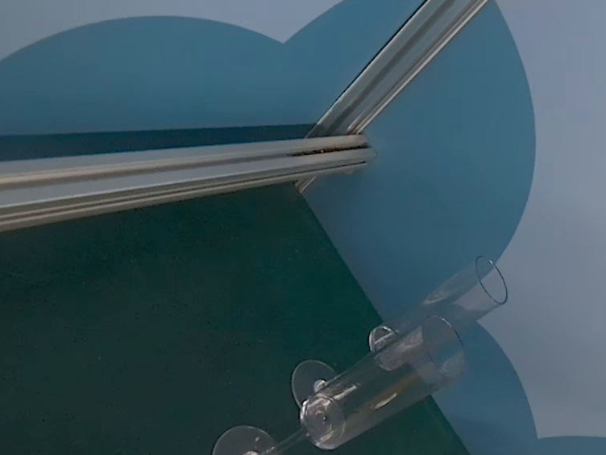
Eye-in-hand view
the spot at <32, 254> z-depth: 499 mm
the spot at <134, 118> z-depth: 520 mm
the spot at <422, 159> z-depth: 671 mm
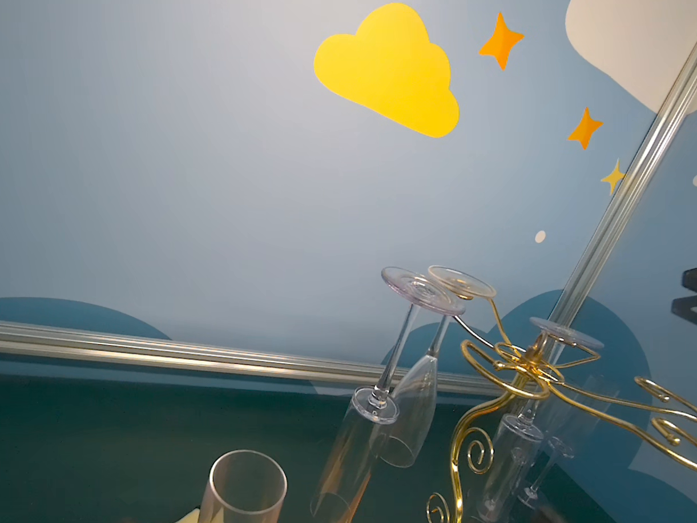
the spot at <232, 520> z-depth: 221 mm
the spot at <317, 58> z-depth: 528 mm
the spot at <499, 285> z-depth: 804 mm
